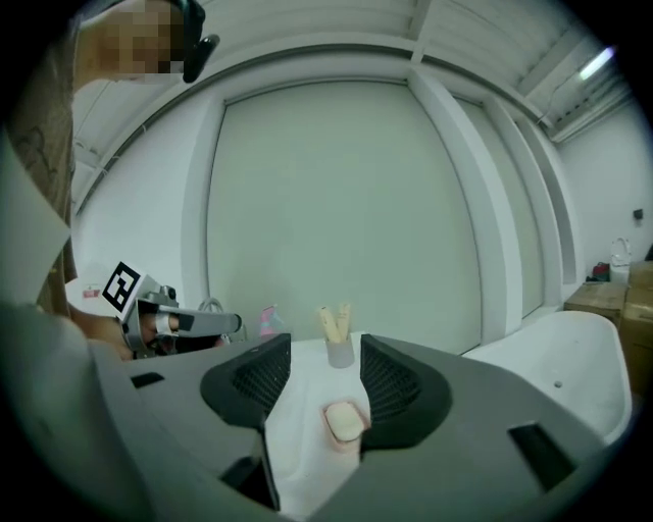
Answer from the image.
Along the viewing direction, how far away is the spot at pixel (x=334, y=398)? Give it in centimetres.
33.9

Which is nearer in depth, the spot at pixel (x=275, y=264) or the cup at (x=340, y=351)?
cup at (x=340, y=351)

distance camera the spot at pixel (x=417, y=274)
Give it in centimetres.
71.0

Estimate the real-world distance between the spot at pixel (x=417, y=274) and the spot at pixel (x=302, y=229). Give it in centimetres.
61.8

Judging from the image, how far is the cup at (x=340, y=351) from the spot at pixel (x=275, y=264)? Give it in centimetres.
47.7

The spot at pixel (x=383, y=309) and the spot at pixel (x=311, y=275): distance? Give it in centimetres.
37.7

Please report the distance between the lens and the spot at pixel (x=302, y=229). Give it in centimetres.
73.7

